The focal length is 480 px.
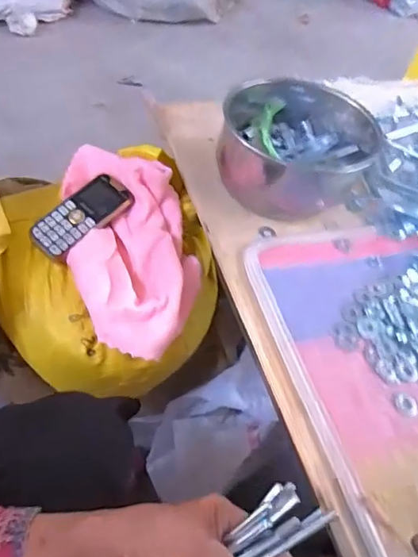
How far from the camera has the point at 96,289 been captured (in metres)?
0.507

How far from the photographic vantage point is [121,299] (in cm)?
51.0

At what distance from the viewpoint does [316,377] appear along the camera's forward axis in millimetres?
462

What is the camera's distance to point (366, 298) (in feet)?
1.688

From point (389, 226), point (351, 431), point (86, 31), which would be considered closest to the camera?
point (351, 431)

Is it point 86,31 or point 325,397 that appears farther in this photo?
point 86,31

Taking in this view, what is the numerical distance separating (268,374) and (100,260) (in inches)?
8.31

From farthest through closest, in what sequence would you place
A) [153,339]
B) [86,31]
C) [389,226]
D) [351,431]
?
[86,31]
[389,226]
[153,339]
[351,431]

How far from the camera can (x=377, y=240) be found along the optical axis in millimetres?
573

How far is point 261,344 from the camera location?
48.0 centimetres

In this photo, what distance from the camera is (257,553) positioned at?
1.084 feet

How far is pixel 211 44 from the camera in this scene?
1.851 metres

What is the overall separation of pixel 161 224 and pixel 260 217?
4.43 inches

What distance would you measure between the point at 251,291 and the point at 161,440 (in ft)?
0.975

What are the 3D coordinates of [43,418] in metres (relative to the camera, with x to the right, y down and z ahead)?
(-0.150, 0.125, 0.416)

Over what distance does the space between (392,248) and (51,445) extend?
405 millimetres

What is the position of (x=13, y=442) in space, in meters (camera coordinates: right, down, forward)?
(-0.175, 0.145, 0.408)

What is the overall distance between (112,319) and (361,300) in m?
0.246

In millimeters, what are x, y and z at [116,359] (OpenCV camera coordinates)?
(-105, 88, 524)

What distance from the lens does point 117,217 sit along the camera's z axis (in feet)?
1.859

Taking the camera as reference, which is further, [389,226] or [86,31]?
[86,31]

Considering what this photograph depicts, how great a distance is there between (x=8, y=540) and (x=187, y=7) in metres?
1.923
